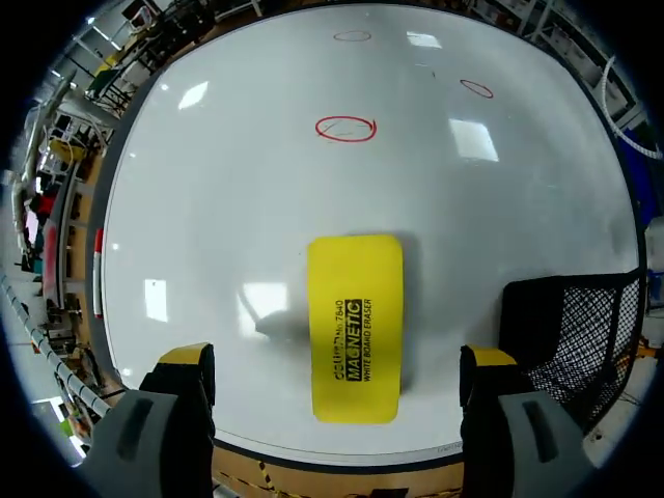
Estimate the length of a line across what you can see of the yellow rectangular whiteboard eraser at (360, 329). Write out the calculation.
Real span ≈ 4.7 cm
Opposite edges: (310, 329), (402, 329)
Span in the image = 402 - 310 = 92 px
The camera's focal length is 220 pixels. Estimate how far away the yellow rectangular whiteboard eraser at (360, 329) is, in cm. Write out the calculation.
Depth = focal length · real span / span in the image = 220 · 4.7 / 92 = 11.2 cm
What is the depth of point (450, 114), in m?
0.137
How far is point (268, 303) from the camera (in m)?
0.140
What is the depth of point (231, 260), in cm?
14.6
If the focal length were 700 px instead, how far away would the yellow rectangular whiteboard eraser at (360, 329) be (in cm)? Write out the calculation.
Depth = focal length · real span / span in the image = 700 · 4.7 / 92 = 35.8 cm
